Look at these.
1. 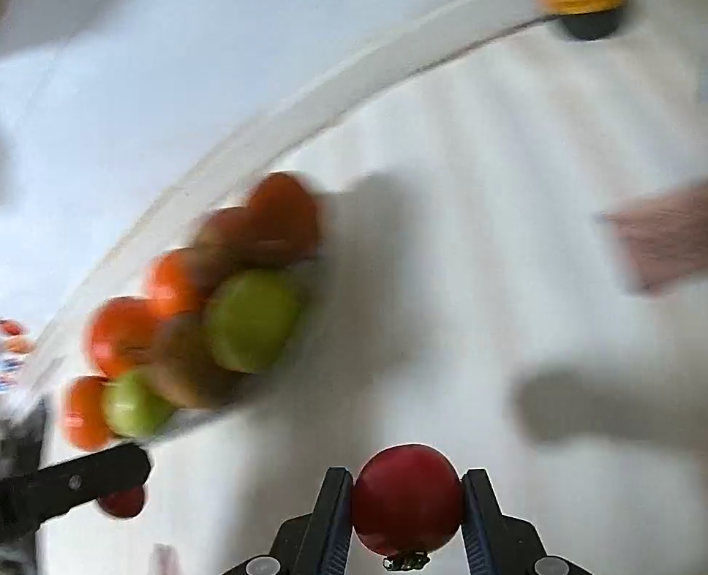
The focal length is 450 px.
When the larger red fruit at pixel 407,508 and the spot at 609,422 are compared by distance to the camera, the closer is the larger red fruit at pixel 407,508.
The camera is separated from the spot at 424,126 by 29.4 cm.
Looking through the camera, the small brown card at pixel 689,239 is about 15.7 cm away.
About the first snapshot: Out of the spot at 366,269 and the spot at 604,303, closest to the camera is the spot at 604,303.
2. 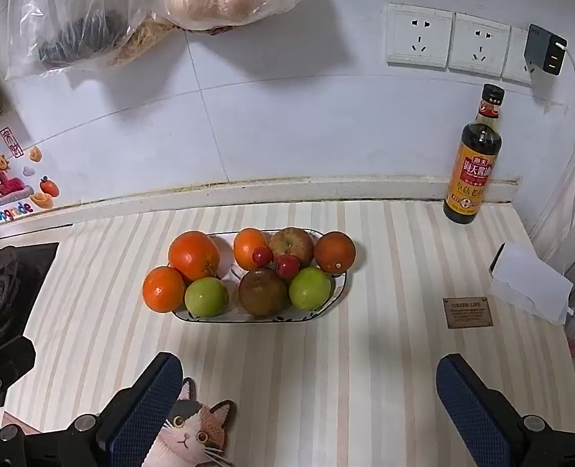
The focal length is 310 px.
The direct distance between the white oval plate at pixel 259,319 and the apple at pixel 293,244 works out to 11.1 cm.
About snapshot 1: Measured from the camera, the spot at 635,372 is 15.0 cm away.
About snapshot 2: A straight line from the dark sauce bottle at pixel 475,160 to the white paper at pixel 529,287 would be 21.2 cm long.
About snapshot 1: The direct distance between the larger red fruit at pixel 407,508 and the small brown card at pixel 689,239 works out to 16.5 cm.
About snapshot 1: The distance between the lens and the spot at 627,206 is 18.2 cm.
